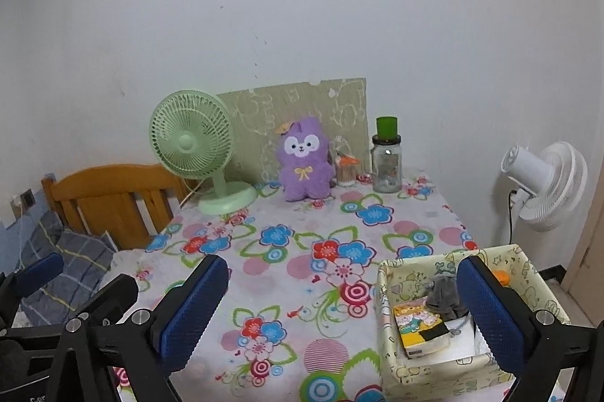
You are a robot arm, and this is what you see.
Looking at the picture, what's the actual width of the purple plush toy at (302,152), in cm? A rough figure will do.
My estimate is 12 cm.
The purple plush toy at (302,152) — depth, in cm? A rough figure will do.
69 cm or so.
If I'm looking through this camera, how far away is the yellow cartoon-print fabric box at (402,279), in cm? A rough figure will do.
I'd say 33 cm.
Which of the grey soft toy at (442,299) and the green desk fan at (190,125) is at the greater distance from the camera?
The green desk fan sits farther back.
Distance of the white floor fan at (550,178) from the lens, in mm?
Maybe 639 mm.
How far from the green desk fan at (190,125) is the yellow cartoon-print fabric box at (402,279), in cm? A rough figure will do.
My estimate is 51 cm.
